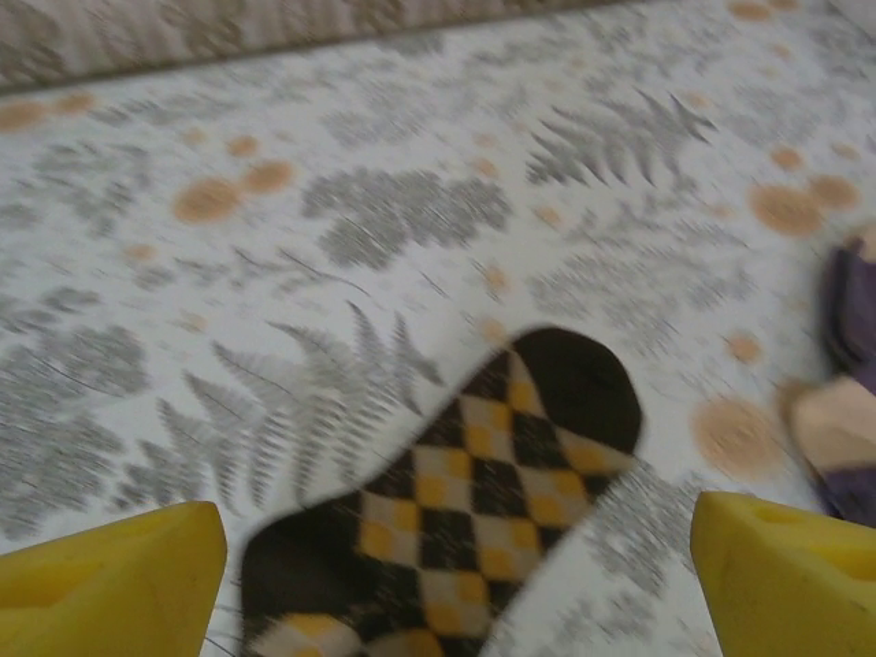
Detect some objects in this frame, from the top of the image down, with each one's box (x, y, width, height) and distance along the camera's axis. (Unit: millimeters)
purple beige cloth: [823, 238, 53, 134]; 266 mm
black yellow argyle sock: [241, 328, 401, 329]; 207 mm

